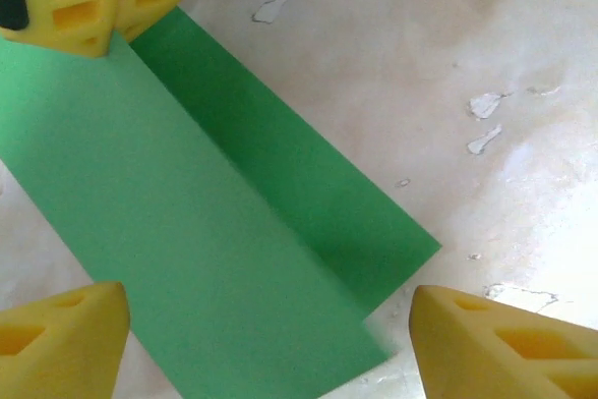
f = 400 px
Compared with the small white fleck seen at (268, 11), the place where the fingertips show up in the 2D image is lower.
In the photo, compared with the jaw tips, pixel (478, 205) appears higher.
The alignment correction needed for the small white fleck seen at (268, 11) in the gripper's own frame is 0 cm left and 6 cm up.
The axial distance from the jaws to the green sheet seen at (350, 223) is 4 cm.
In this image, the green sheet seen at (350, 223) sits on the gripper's right.
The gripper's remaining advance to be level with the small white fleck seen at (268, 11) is 7 cm.
